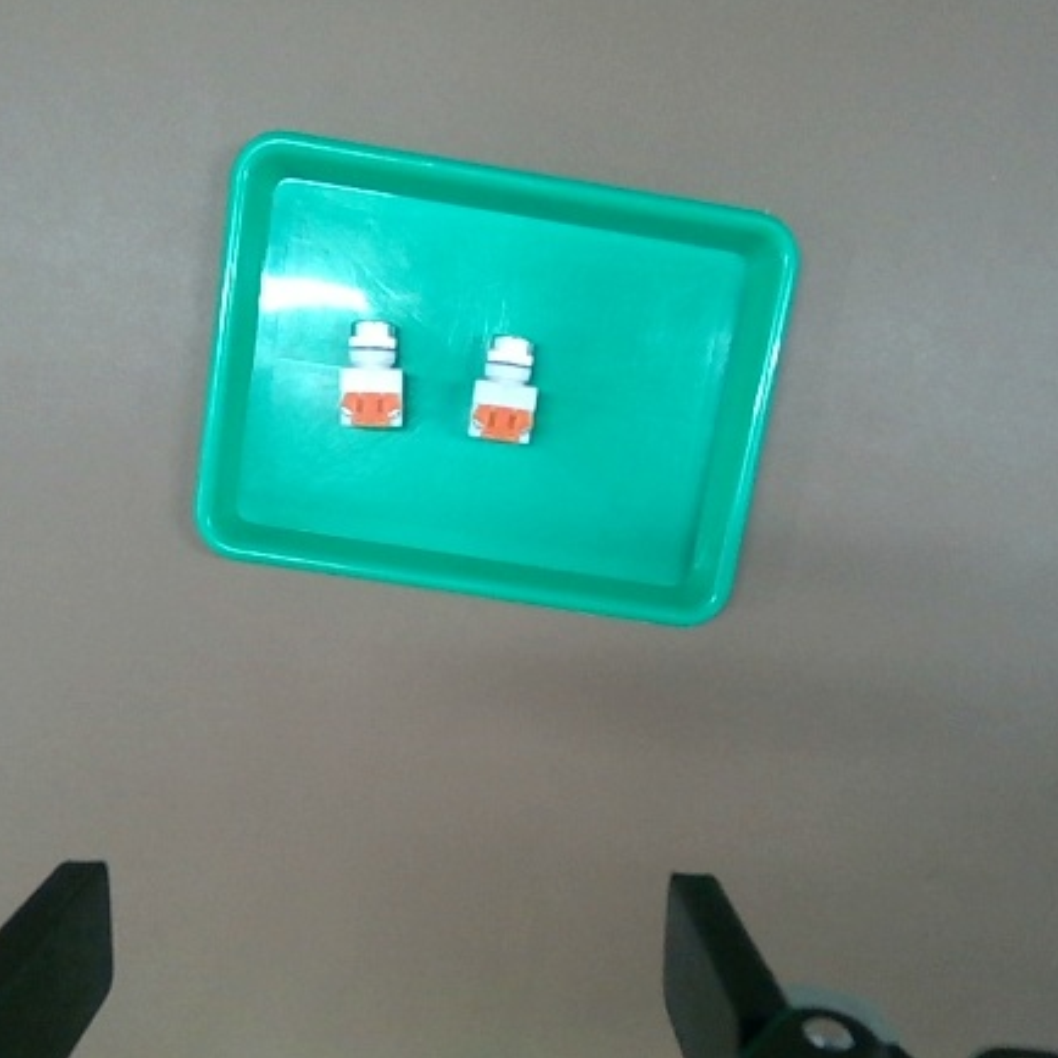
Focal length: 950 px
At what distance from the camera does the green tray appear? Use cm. Approximately 58.4 centimetres
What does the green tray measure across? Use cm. Approximately 33.5 centimetres
